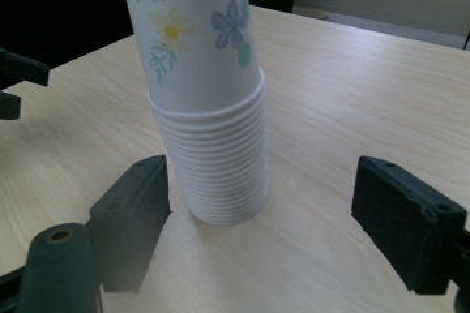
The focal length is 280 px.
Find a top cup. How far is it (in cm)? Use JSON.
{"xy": [192, 33], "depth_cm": 12.6}
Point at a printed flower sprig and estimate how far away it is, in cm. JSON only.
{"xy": [231, 22], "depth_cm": 12.9}
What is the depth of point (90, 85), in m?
0.411
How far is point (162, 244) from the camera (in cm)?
21.7
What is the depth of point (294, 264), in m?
0.196
